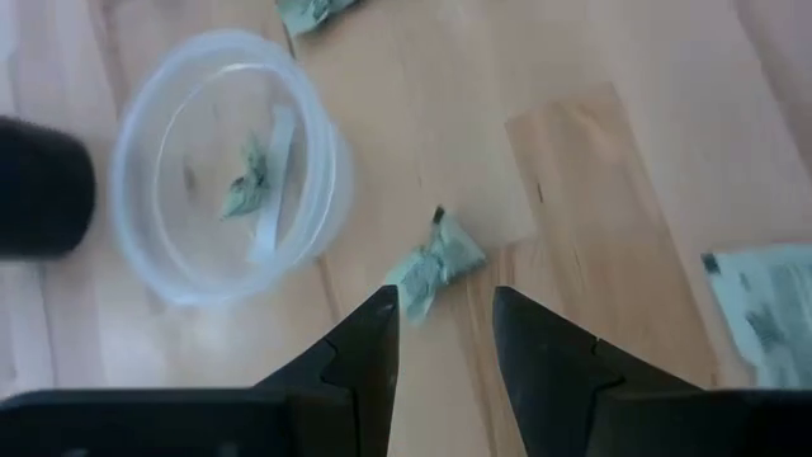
Input: Which direction, left or right, in the image should the black cup be carried to place it onto the stray packet at (x=449, y=255)?
Output: Right
Input: Hit the black cup sideways toward the nearest side edge of the frame. Which way is that, left or right?
Output: Left
